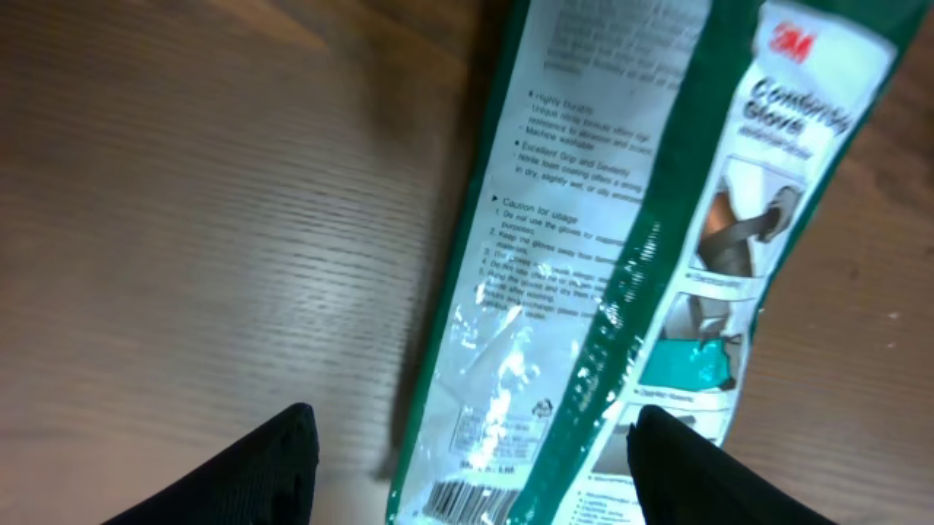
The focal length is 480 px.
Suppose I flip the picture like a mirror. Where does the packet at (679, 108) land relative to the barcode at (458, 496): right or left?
Left
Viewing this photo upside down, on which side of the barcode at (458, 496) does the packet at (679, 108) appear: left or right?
Left
